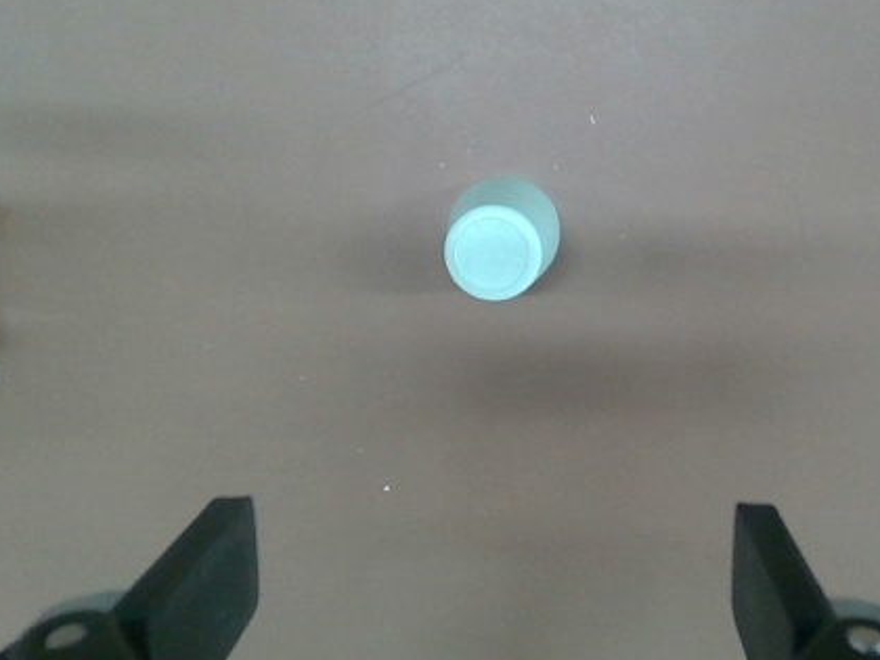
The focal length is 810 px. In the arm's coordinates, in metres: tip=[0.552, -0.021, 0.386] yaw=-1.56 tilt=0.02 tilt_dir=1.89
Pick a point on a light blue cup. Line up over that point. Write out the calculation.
Light blue cup: at (501, 244)
Spot straight below the gripper: (544, 262)
Error right in the picture ≈ -0.024 m
Error up in the picture ≈ 0.013 m
Picture right, in the arm's axes = (cos(yaw), sin(yaw)) = (cos(-1.56), sin(-1.56)) = (0.011, -1.000)
Picture up, in the arm's axes = (-sin(yaw), cos(yaw)) = (1.000, 0.011)
Move = error right × picture right + error up × picture up = -0.024 × (0.011, -1.000) + 0.013 × (1.000, 0.011) = (0.013, 0.024) m
New position = tip + move = (0.552, -0.021) + (0.013, 0.024) = (0.565, 0.003) m
Distance to move = √(0.013² + 0.024²) = 0.027 m
Lined up already (within 0.02 m)? 0.027 ≥ 0.02, so no
